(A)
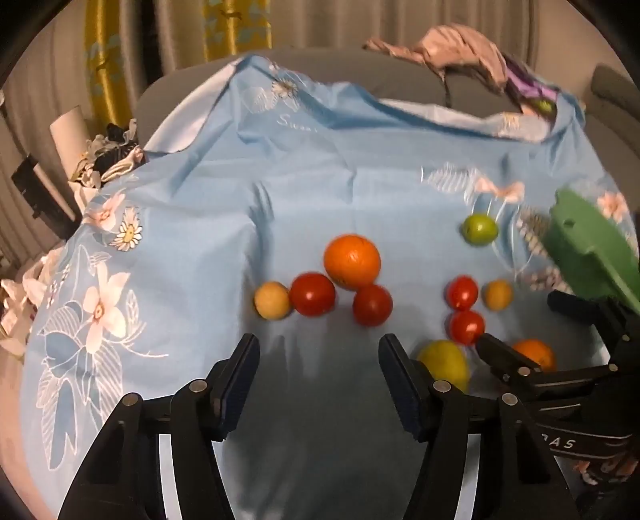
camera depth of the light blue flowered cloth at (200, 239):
0.203 metres
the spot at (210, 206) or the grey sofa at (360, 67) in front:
the spot at (210, 206)
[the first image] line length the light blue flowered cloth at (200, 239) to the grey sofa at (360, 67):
0.510 metres
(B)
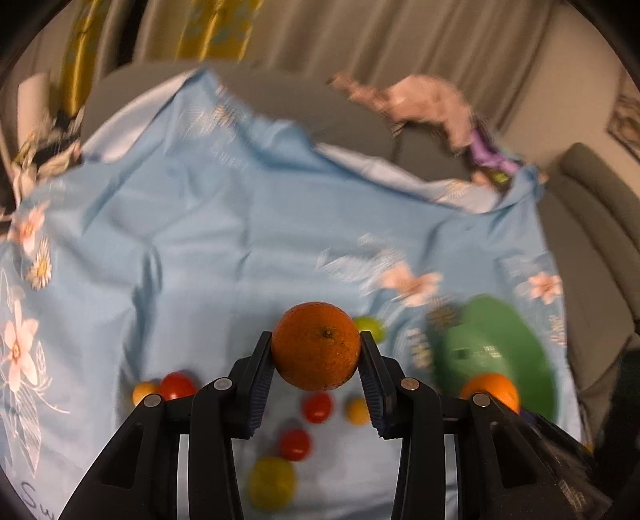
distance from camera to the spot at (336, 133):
0.469 metres
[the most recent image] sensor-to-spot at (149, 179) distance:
0.308 metres
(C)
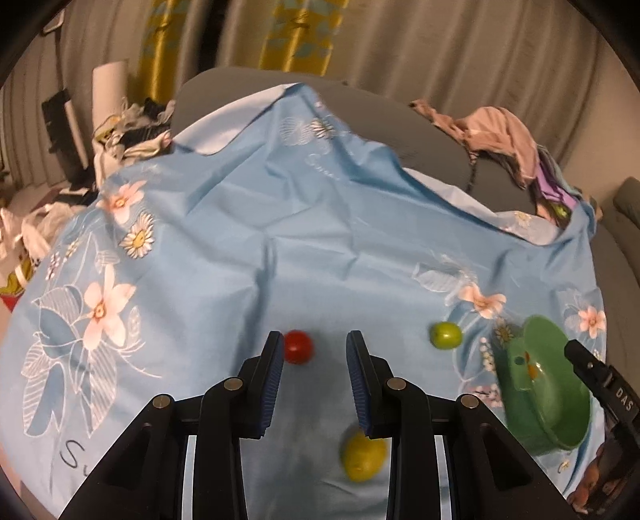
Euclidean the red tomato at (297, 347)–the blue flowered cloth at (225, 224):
0.172 metres
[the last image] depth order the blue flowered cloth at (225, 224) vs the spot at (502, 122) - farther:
the spot at (502, 122)
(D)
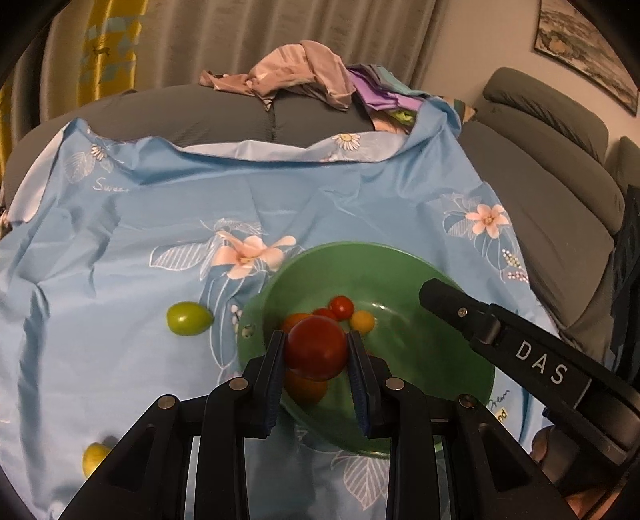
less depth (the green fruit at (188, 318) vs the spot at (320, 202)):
the green fruit at (188, 318)
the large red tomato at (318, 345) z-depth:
0.106 metres
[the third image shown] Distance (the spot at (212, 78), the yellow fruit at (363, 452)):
0.724 metres
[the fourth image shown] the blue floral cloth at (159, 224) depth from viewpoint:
0.316 metres
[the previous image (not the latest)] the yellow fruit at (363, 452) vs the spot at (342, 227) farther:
the spot at (342, 227)
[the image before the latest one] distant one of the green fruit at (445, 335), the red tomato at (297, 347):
the green fruit
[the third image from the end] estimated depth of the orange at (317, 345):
0.096 metres
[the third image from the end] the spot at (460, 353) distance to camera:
0.191 metres
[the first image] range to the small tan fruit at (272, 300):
0.158 metres
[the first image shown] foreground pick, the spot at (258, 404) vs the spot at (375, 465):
the spot at (375, 465)
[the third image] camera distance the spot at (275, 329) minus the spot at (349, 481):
0.090 metres
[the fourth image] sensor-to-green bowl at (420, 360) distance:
0.244 metres
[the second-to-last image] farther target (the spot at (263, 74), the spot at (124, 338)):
the spot at (263, 74)
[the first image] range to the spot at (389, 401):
0.131 metres
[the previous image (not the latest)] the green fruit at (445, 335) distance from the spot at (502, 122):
0.634 metres
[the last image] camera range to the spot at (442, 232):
0.505 metres
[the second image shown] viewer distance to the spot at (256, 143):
0.403 metres
